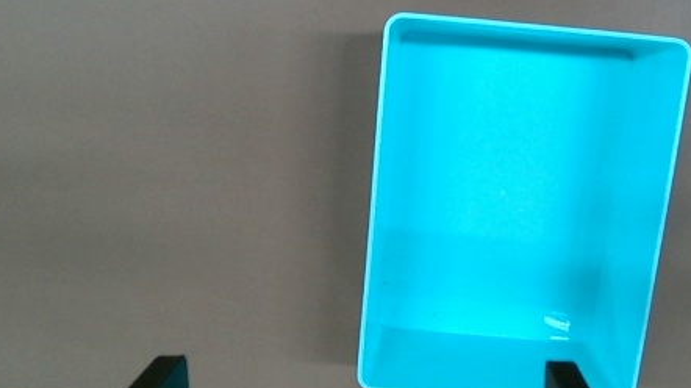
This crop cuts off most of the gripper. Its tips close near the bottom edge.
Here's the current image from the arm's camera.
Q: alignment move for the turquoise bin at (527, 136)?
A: 120 mm to the right, 27 mm up.
